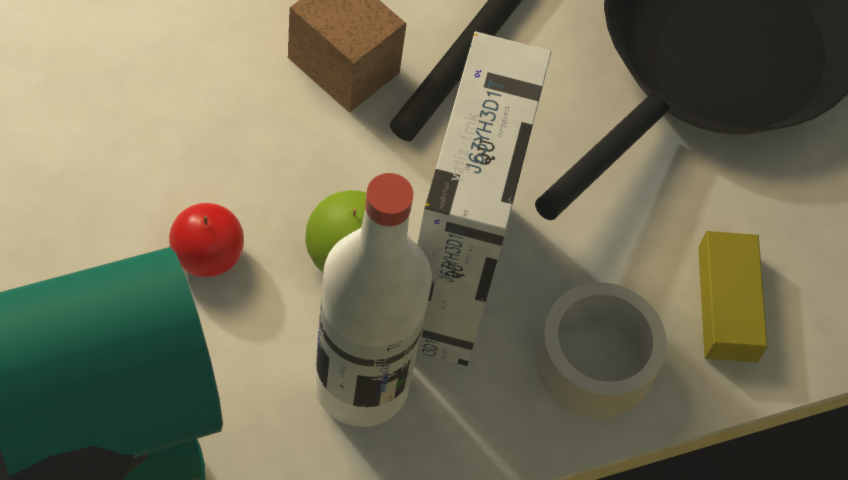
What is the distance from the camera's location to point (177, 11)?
146.7 cm

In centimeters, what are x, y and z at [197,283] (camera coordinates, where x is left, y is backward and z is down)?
(18.4, -134.1, 3.5)

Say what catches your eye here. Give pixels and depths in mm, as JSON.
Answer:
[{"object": "box", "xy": [476, 188], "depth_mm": 1141}]

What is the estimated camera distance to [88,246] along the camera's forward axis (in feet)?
4.42

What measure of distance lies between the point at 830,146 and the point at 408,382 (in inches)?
18.24

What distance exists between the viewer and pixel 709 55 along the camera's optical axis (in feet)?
4.90

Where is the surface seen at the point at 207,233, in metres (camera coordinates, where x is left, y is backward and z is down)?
(0.171, -1.302, -0.005)

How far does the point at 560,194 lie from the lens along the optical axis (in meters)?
1.33

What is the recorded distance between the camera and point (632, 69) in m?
1.43

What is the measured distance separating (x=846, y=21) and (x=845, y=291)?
0.26 m

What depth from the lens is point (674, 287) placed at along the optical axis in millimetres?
1380

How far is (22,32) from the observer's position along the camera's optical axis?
1441mm

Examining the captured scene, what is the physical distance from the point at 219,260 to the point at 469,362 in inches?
8.54

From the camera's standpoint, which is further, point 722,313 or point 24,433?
point 722,313

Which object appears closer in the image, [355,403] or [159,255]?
[159,255]

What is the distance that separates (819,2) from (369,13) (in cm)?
43.2

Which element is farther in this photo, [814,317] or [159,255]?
[814,317]

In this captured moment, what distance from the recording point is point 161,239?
53.42 inches
